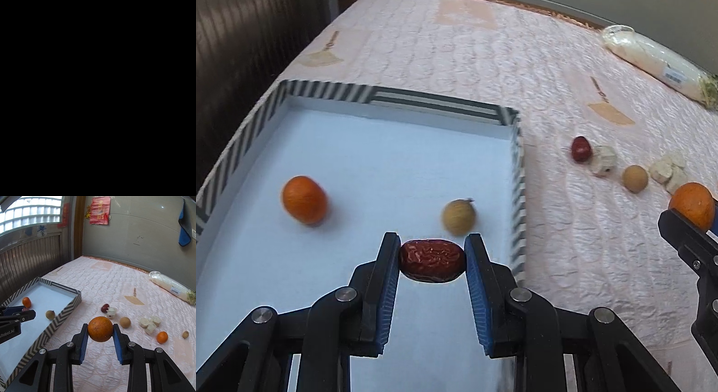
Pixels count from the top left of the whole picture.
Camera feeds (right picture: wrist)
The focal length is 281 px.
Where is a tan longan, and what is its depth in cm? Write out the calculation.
Position in the image: (459, 216)
Opposite edges: (459, 198), (459, 235)
Size in the image = 235 - 198 = 37 px
True size ≈ 2.5 cm
Depth = focal length × true size / size in the image = 281 × 2.5 / 37 = 19.0 cm
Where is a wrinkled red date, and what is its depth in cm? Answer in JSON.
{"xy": [431, 259], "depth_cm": 10.8}
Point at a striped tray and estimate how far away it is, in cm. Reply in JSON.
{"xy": [208, 188], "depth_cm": 15.9}
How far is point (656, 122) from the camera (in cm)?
30.5
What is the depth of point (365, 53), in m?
0.330
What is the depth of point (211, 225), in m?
0.165
